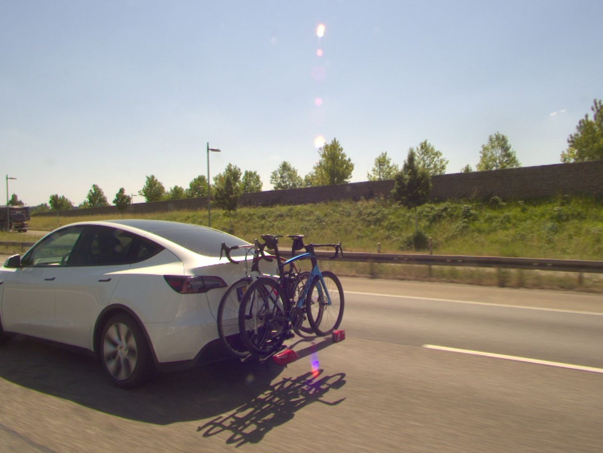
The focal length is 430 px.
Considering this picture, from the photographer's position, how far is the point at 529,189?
2786 centimetres

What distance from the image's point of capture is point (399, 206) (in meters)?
33.3

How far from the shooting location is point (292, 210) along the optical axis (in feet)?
133

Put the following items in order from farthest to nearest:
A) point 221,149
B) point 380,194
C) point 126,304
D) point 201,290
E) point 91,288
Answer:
point 380,194
point 221,149
point 91,288
point 126,304
point 201,290

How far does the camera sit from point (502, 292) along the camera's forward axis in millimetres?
10575

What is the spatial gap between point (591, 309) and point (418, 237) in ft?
66.8

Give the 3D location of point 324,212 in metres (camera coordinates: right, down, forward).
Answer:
(2.04, -1.16, 37.26)

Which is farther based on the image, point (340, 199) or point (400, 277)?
point (340, 199)

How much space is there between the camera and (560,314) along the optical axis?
7.80 meters

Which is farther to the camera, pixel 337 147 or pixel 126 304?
pixel 337 147

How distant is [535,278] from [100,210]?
251ft

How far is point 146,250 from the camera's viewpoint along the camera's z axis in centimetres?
426

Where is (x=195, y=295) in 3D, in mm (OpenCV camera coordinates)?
(-909, 566, 3676)

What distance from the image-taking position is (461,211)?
29334mm

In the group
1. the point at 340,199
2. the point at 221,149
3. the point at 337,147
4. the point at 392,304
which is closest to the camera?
the point at 392,304

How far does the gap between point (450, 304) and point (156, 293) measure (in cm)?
657

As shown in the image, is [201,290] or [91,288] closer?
[201,290]

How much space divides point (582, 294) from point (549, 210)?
17.6m

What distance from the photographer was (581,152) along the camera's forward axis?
27.0 meters

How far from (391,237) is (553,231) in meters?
10.4

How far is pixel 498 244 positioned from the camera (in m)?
24.8

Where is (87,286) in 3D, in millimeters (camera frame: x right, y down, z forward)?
(-2221, 601, 4494)

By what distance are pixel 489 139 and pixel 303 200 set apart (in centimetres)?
2770
